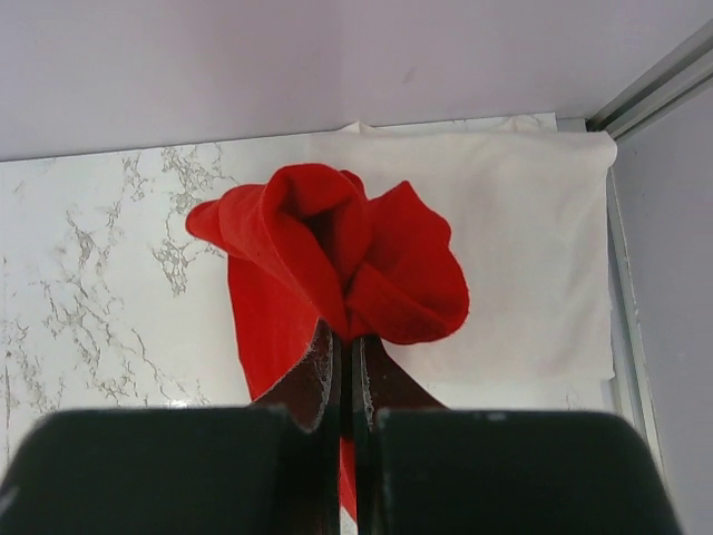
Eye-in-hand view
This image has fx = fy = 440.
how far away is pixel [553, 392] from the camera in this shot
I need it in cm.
38.5 cm
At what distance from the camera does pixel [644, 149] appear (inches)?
15.6 in
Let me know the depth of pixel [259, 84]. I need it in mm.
314 mm
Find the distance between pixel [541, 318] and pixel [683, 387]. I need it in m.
0.139 m
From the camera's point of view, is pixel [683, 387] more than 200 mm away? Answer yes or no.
yes
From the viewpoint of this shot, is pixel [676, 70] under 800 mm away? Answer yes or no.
yes
